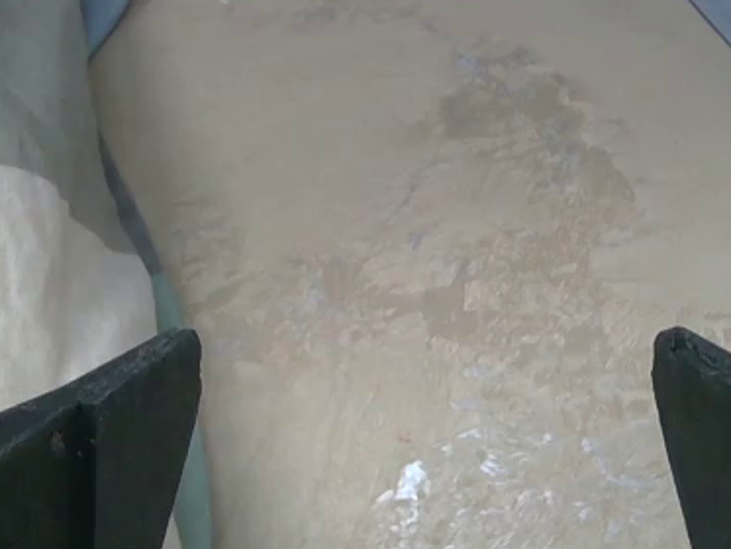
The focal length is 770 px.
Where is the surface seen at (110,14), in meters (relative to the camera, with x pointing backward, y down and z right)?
(-0.490, -0.162, -0.158)

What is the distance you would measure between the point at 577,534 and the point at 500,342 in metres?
0.085

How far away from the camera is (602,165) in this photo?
14.97 inches

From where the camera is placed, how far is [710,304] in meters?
0.321

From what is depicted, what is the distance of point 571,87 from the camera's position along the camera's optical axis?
420mm

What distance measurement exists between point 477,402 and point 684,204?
0.149 meters

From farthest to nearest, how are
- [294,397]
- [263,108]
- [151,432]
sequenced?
[263,108], [294,397], [151,432]

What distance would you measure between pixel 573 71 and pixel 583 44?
0.028m

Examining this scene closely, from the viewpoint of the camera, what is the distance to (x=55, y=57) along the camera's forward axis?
1.186ft

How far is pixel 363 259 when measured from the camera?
0.354 metres

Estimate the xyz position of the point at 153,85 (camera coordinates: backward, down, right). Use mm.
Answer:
(-451, -109, -121)

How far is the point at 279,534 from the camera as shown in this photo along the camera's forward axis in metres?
0.276

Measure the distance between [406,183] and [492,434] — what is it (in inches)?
5.60

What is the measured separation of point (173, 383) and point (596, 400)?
0.669ft

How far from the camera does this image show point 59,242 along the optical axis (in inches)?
11.01

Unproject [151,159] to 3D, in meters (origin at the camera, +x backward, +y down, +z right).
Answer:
(-0.408, -0.060, -0.110)

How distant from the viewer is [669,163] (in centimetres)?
37.7

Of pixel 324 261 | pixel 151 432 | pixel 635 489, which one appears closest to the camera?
pixel 151 432

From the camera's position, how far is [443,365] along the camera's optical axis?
314mm

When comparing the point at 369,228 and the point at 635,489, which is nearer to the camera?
the point at 635,489

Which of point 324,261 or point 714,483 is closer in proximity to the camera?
point 714,483

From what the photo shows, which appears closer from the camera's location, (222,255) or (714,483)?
(714,483)

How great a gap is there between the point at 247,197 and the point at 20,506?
0.994 ft
